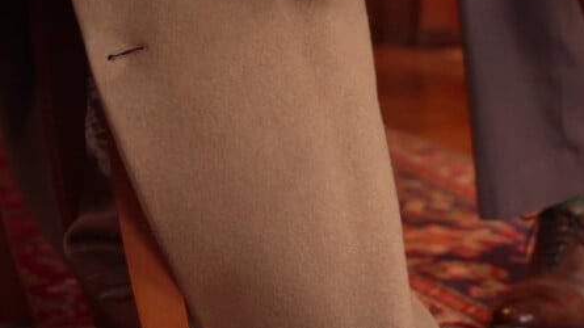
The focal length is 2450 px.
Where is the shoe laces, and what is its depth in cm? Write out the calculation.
Position in the image: (558, 235)
Edges: (533, 256), (583, 214)
Apparent size = sqrt((583 - 533)**2 + (256 - 214)**2) = 65 px
Real size ~ 8.5 cm
Depth = focal length * real size / apparent size = 2450 * 8.5 / 65 = 320.4 cm
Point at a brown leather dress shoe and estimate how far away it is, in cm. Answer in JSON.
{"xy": [572, 280], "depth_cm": 312.8}
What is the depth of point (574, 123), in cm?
321.7
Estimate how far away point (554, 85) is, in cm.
320.4
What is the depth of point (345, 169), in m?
2.437
